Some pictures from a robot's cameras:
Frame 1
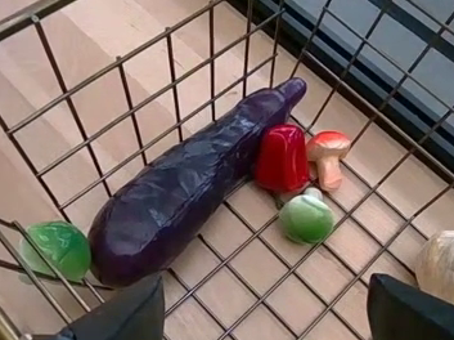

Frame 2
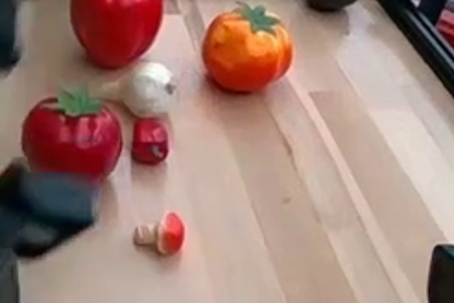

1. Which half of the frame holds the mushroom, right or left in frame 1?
right
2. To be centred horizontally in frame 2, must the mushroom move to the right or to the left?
right
